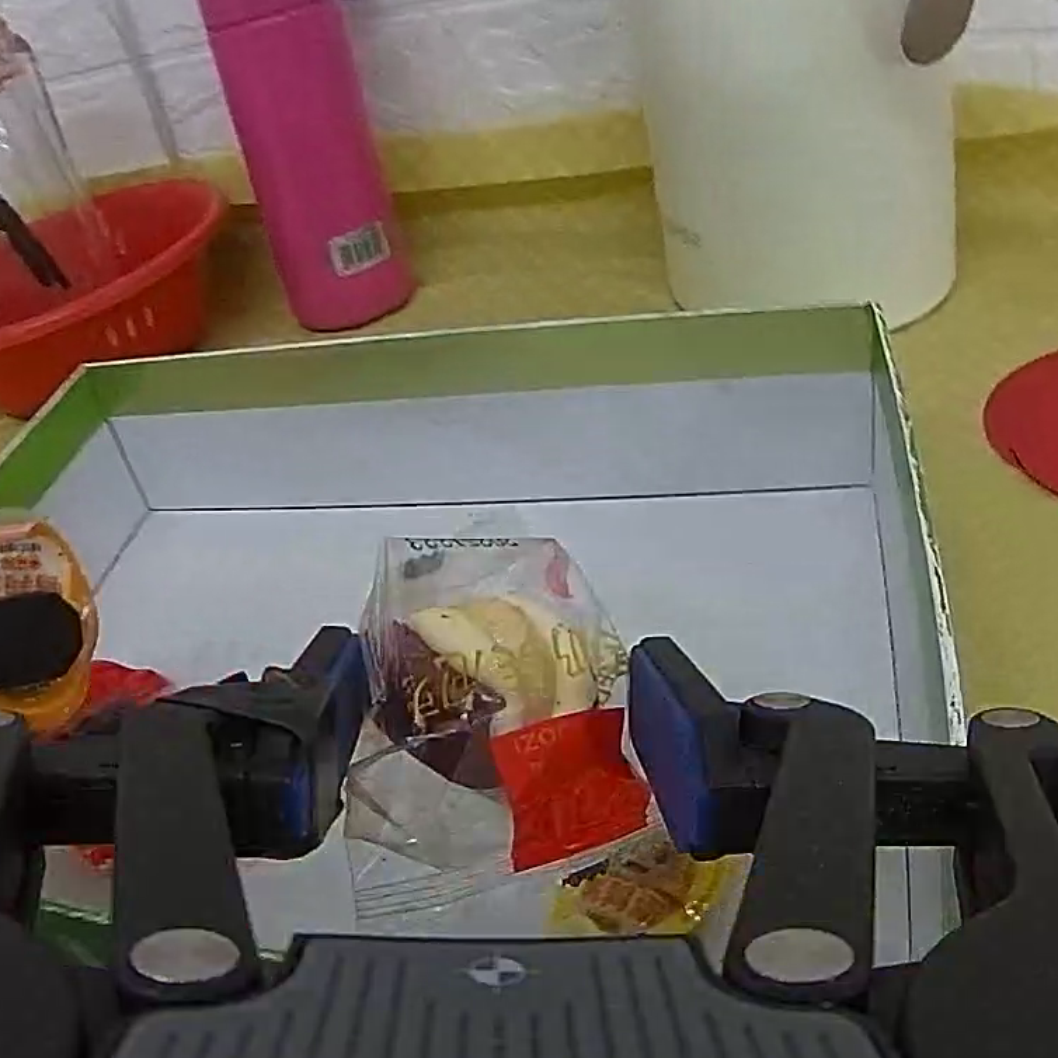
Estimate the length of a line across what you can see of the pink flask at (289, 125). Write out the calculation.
True size ≈ 6.2 cm
Opposite edges: (238, 140), (364, 106)
Size in pixels = √((364 - 238)² + (140 - 106)²) = 131 px
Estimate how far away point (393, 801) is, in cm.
12.6
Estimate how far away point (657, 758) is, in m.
0.110
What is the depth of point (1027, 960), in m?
0.052
